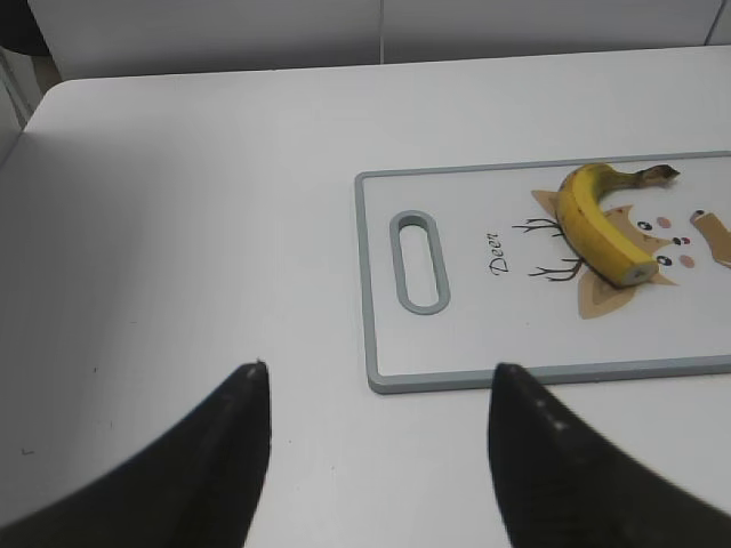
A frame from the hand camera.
range to the surface at (371, 500) - 340 mm
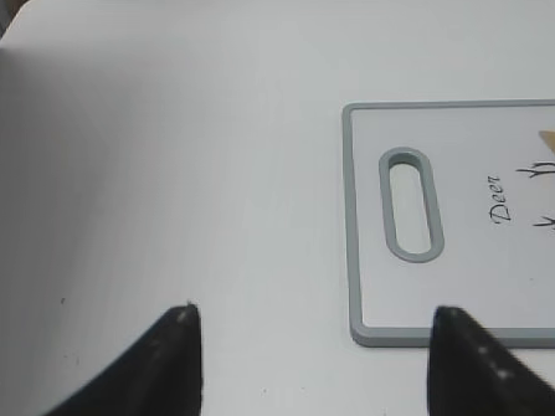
range to the surface at (374, 368) - 376 mm
